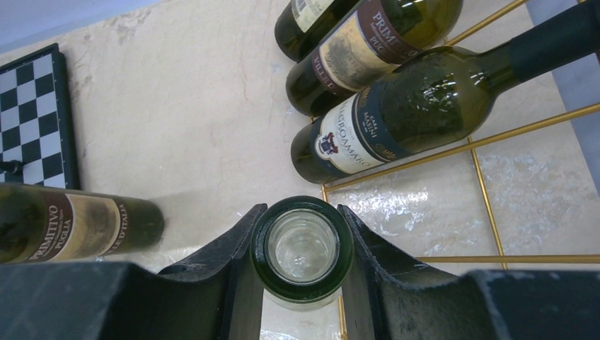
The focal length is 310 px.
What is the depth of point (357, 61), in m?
0.286
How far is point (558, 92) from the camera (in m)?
0.367
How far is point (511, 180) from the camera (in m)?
0.358
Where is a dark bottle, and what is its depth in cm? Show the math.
Position in the image: (424, 108)
Edges: (435, 48), (464, 138)
Size in pixels = √((464 − 435)² + (138 − 48)²) = 95 px
Actual size ≈ 6.9 cm
Distance = focal length × actual size ÷ size in pixels = 310 × 6.9 ÷ 95 = 22.5 cm
